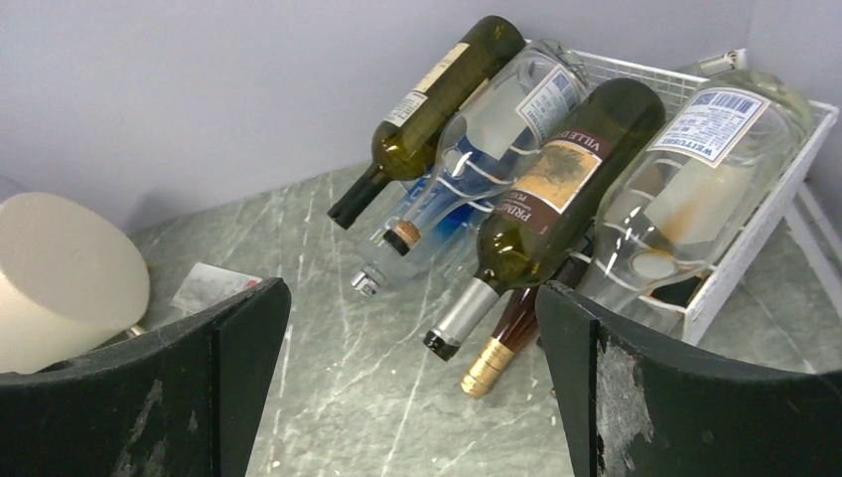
If a gradient fades the image to black at its top edge, which of the black cap seen at x=446, y=350 or the wine bottle seen at x=404, y=139 would be dimmed more? The wine bottle
Trimming the image upward from its lower edge, which of the black cap seen at x=446, y=350 or the wine bottle seen at x=404, y=139 is the first to be trimmed off? The black cap
